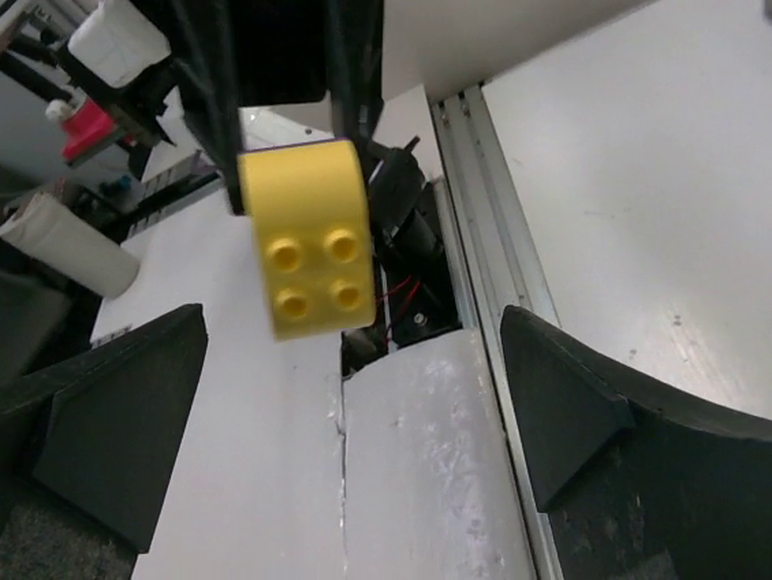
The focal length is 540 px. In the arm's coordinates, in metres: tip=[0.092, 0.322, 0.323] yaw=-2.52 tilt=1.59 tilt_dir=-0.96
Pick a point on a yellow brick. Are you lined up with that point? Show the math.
Yellow brick: at (309, 242)
Spot straight below the gripper: (596, 548)
Error right in the picture ≈ -0.002 m
Error up in the picture ≈ 0.014 m
Picture right, in the arm's axes = (cos(yaw), sin(yaw)) = (cos(-2.52), sin(-2.52)) = (-0.813, -0.582)
Picture up, in the arm's axes = (-sin(yaw), cos(yaw)) = (0.582, -0.813)
Move = error right × picture right + error up × picture up = -0.002 × (-0.813, -0.582) + 0.014 × (0.582, -0.813) = (0.010, -0.010) m
Goal = tip + move = (0.092, 0.322) + (0.010, -0.010) = (0.102, 0.312) m
Distance to move = √(0.010² + (-0.010)²) = 0.014 m
Lined up (within 0.02 m)? 0.014 < 0.02, so yes
